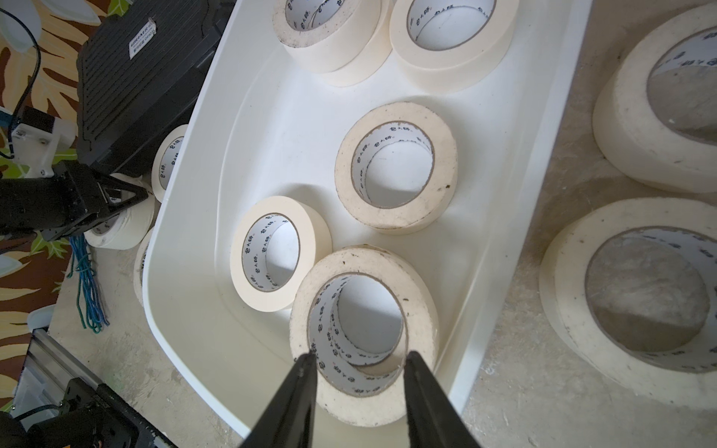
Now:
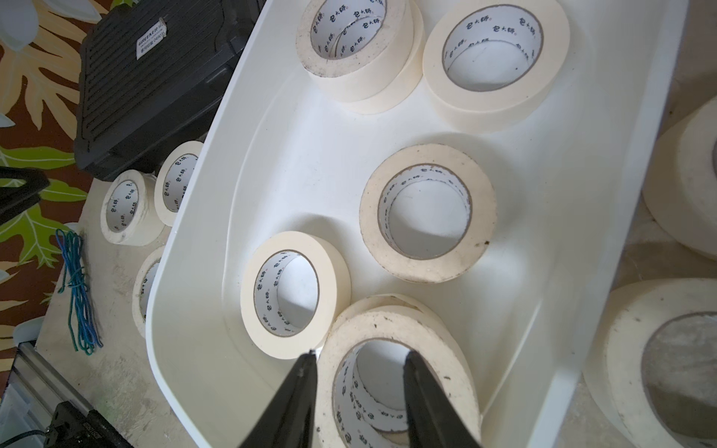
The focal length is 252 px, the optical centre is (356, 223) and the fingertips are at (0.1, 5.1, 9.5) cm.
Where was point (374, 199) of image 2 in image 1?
[347, 158]
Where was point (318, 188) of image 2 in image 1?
[300, 159]
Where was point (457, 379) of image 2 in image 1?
[414, 300]
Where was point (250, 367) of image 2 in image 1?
[240, 325]
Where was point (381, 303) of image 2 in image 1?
[352, 247]
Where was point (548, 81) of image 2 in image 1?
[503, 34]
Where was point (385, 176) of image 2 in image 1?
[357, 136]
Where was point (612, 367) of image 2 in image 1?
[559, 286]
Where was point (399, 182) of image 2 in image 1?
[372, 143]
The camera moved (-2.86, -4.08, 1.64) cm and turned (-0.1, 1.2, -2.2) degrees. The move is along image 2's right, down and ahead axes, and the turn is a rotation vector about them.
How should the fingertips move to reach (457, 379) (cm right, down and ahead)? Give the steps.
In image 1: (414, 300)
Lens distortion: small
With the camera's turn undone = (414, 300) rotated by (0.1, -1.2, 2.2) degrees = (405, 301)
Disparity in y = 301 - 379 = -78 px
Pixels from centre = 301 - 223 = 78 px
Depth = (focal length * move down - pixels from centre * move ahead) / disparity = (252 * (-4.08) - 78 * 1.64) / (-78) = (-1028.16 - 127.92) / (-78) = -1156.08 / (-78) = 14.8 cm
Right of the camera: about 6.0 cm
Down from the camera: about 8.5 cm
From the fingertips = (right, down, depth) - fingertips = (6.0, 8.5, 14.8) - (0.1, 5.1, 9.5) = (5.9, 3.4, 5.3) cm
Would the fingertips close on that exact spot? no
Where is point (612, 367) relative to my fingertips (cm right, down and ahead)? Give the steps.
In image 1: (559, 286)
Lens distortion: small
With the camera's turn undone = (559, 286) rotated by (0.1, -1.2, 2.2) degrees = (548, 292)
Disparity in y = 292 - 367 = -75 px
Pixels from centre = 292 - 223 = 69 px
Depth = (focal length * move down - pixels from centre * move ahead) / disparity = (252 * (-4.08) - 69 * 1.64) / (-75) = (-1028.16 - 113.16) / (-75) = -1141.32 / (-75) = 15.2 cm
Right of the camera: about 15.5 cm
Down from the camera: about 8.2 cm
From the fingertips = (right, down, depth) - fingertips = (15.5, 8.2, 15.2) - (0.1, 5.1, 9.5) = (15.4, 3.1, 5.7) cm
Would the fingertips close on that exact spot? no
